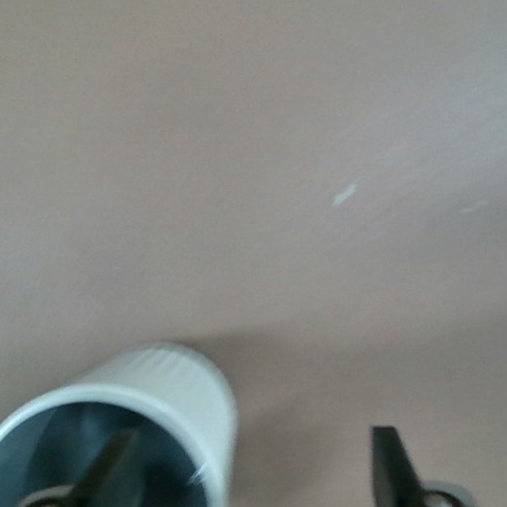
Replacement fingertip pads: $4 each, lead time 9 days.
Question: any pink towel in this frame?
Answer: No, no towel in view.

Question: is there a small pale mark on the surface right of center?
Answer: Yes, there's a small pale mark to the right of center.

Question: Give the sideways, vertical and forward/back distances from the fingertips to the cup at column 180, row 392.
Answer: left 3.1 centimeters, up 0.4 centimeters, forward 3.6 centimeters

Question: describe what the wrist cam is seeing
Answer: A white, round, cup-like object with a dark inside lies on its side at the lower left of a plain beige surface, with dark gripper fingertips at the bottom edge.

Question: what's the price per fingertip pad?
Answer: The pads cost $4 each.

